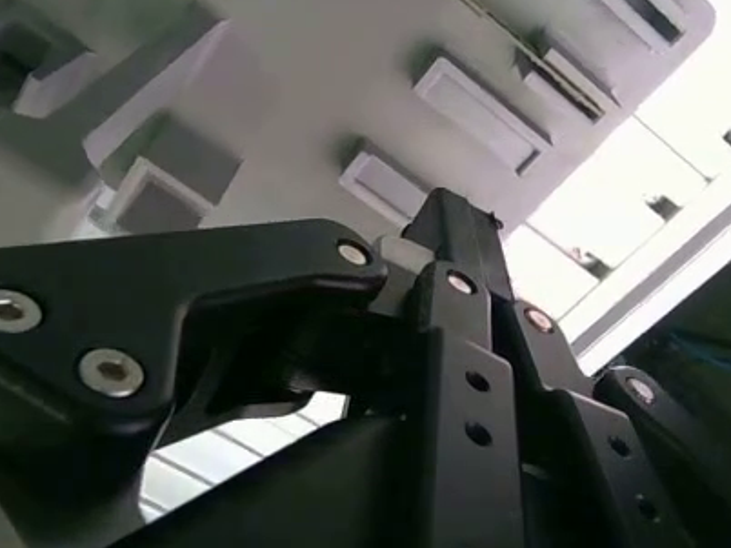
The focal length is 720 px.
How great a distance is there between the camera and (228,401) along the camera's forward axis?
0.107 m

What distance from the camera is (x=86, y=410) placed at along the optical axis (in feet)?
0.227

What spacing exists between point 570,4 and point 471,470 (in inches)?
8.74

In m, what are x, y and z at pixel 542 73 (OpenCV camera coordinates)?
(0.062, -0.070, 0.248)

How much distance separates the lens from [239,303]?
0.315 ft

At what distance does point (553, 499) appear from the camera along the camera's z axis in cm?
9.1

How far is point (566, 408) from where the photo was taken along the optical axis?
0.099 meters

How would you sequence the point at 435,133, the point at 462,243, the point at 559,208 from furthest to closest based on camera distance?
the point at 559,208
the point at 435,133
the point at 462,243

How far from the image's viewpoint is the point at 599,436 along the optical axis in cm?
9.3

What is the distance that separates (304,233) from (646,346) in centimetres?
129.3

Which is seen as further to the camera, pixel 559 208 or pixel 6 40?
pixel 559 208

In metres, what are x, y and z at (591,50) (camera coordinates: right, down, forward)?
(0.084, -0.083, 0.262)

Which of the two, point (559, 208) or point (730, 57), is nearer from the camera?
point (730, 57)

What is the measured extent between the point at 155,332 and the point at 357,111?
214mm

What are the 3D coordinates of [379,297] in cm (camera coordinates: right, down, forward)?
(0.2, 0.4, 11.8)

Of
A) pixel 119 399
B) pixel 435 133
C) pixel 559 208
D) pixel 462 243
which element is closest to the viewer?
pixel 119 399

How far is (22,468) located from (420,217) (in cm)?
10.4

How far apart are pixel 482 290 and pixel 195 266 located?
5.3 centimetres

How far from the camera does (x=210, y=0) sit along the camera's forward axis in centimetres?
26.7

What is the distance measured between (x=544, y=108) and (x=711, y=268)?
0.113 m

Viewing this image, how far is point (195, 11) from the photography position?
26.5 cm

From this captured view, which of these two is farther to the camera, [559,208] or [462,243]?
[559,208]

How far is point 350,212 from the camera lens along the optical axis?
1.007 feet
